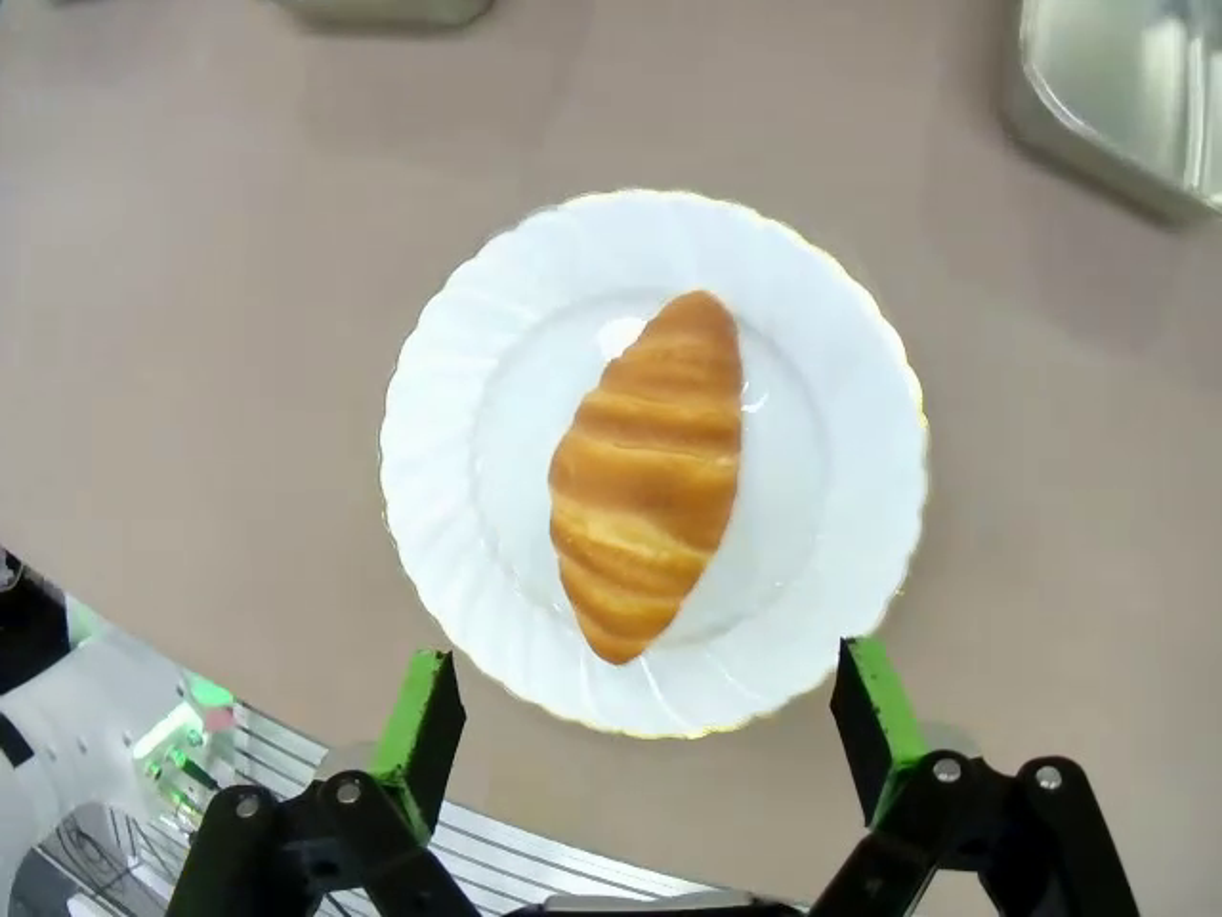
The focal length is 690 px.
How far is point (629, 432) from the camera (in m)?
0.24
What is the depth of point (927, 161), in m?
0.24
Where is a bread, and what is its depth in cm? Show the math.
Location: (648, 469)
Edges: (576, 612), (732, 321)
Size in pixels = √((732 - 576)² + (612 - 321)²) = 330 px
Physical size ≈ 12.4 cm
Depth = focal length × physical size / size in pixels = 690 × 12.4 / 330 = 25.9 cm
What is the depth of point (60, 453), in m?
0.34
